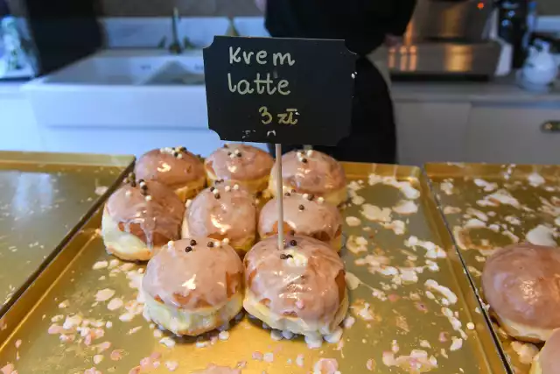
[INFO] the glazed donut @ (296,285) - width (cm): 9
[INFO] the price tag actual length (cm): 10
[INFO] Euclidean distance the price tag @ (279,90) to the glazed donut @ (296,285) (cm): 14
